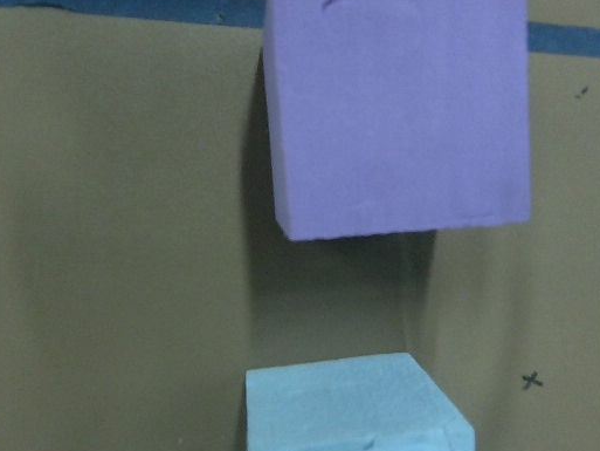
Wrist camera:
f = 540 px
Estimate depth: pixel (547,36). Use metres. 0.188 m
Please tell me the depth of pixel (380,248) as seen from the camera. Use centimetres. 19.0 cm
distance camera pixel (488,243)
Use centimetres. 19.5 cm
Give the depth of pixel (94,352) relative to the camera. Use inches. 7.2 in
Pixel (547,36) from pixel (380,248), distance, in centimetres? 9.3 cm
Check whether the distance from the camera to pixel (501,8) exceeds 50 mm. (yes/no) yes
